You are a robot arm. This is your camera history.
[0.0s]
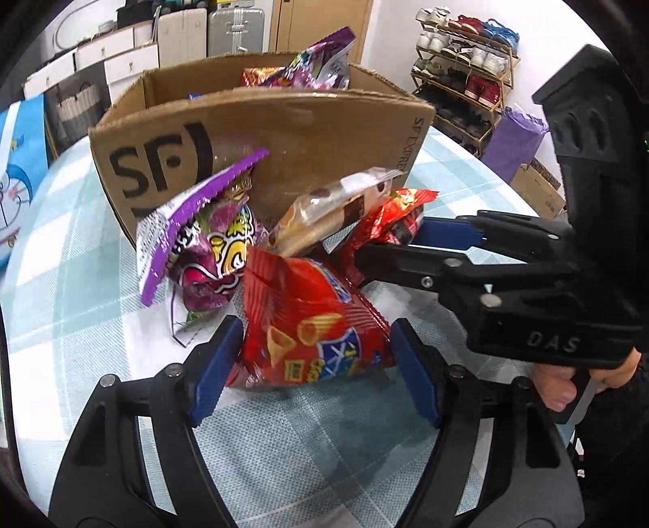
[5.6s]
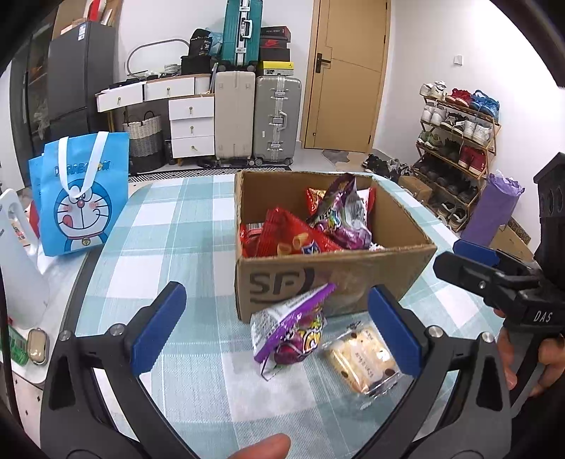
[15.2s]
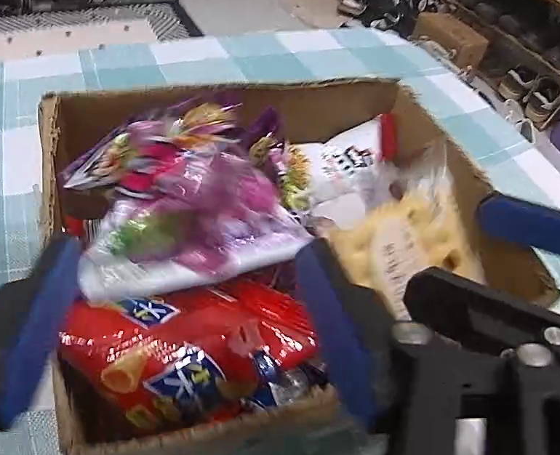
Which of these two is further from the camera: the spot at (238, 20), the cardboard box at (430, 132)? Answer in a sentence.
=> Between the spot at (238, 20) and the cardboard box at (430, 132), the object deeper in the scene is the spot at (238, 20).
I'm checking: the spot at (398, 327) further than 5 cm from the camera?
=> Yes
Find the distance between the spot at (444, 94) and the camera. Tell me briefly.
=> The depth of the spot at (444, 94) is 51.2 cm.
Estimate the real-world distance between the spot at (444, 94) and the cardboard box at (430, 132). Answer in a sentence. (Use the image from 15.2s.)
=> Taking depth into account, the spot at (444, 94) and the cardboard box at (430, 132) are 25.1 cm apart.
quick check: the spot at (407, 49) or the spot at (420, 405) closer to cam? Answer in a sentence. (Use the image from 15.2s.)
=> Of the spot at (407, 49) and the spot at (420, 405), the lower depth value goes to the spot at (420, 405).
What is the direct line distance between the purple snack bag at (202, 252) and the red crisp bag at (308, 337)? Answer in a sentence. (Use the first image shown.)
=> A straight line from the purple snack bag at (202, 252) to the red crisp bag at (308, 337) would be 7.4 cm long.
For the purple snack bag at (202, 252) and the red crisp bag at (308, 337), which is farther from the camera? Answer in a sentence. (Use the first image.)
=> Of the purple snack bag at (202, 252) and the red crisp bag at (308, 337), the camera is farther from the purple snack bag.
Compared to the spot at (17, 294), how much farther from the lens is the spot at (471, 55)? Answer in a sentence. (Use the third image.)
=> The front-to-back separation from the spot at (17, 294) back to the spot at (471, 55) is 185.0 cm.
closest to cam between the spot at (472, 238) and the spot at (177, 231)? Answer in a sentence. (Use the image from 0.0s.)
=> Measured from the camera, the closer of the spot at (472, 238) and the spot at (177, 231) is the spot at (177, 231).
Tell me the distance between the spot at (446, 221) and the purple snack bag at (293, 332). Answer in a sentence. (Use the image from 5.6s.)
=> The distance of the spot at (446, 221) from the purple snack bag at (293, 332) is about 216.3 cm.
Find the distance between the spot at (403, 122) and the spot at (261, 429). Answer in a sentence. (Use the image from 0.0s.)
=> The distance separating the spot at (403, 122) and the spot at (261, 429) is roughly 24.6 cm.
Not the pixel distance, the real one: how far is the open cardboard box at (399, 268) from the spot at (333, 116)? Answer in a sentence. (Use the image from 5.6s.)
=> Measured point to point, the open cardboard box at (399, 268) and the spot at (333, 116) are 287.1 cm apart.
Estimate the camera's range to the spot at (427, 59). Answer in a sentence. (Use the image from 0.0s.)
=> Judging by eye, the spot at (427, 59) is 162.4 cm from the camera.
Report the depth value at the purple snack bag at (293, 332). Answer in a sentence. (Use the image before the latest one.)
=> In camera coordinates, the purple snack bag at (293, 332) has a depth of 20.1 cm.
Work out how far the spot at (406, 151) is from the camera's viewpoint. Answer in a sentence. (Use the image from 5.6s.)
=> The z-distance from the camera to the spot at (406, 151) is 239.3 cm.
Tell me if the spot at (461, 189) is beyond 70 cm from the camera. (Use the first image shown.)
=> No
